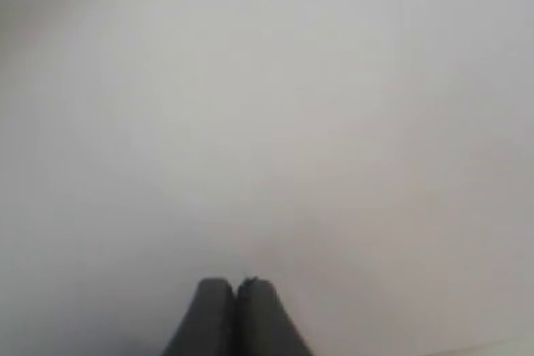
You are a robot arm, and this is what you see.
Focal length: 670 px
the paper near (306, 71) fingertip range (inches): 3.0
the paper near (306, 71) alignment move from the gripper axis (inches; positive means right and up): 0.7, 1.2
